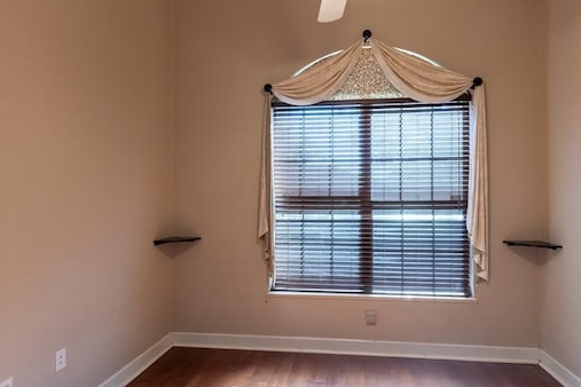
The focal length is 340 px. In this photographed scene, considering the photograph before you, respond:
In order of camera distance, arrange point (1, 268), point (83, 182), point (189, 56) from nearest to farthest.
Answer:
point (1, 268) → point (83, 182) → point (189, 56)

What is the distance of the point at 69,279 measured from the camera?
6.56 feet

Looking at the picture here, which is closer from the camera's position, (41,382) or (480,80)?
(41,382)

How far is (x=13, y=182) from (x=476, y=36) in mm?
3177

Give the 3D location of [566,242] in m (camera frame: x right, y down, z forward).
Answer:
(1.91, 0.34, 2.27)

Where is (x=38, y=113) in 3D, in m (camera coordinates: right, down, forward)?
(-1.27, -0.40, 1.82)

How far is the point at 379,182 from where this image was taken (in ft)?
9.31

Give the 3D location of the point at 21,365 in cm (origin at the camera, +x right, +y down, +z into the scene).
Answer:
(-130, 84, 172)

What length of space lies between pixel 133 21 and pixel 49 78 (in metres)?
0.96

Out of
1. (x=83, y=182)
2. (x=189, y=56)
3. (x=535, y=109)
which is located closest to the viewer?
(x=83, y=182)

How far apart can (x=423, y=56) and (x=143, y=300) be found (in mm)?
2932

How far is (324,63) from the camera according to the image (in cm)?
282

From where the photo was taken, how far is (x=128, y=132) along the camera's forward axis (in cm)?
252

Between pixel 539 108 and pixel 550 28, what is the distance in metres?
0.57

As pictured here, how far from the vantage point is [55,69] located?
6.31ft

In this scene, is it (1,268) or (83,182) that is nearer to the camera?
(1,268)

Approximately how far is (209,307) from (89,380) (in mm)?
1033

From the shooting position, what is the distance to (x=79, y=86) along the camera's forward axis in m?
2.08

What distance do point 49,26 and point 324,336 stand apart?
2.76 metres

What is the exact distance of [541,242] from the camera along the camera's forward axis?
8.21 feet

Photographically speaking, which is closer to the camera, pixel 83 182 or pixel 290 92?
pixel 83 182

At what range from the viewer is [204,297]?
303 centimetres

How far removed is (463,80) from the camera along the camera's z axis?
2608mm
